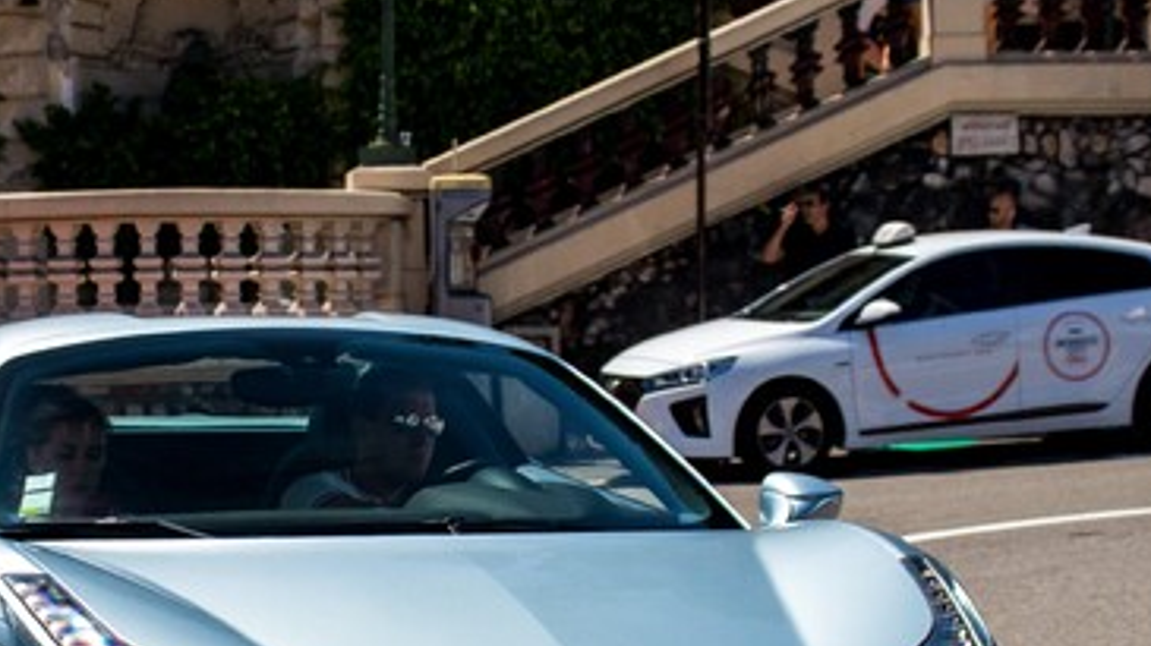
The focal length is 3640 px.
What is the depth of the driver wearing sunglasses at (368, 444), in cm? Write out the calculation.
Edge pixels: (415, 371), (319, 509)
Physical size ≈ 34.6 cm
Size in the image = sqrt((415 - 319)^2 + (509 - 371)^2) = 168 px
Depth = focal length * physical size / size in the image = 3640 * 34.6 / 168 = 749.7 cm
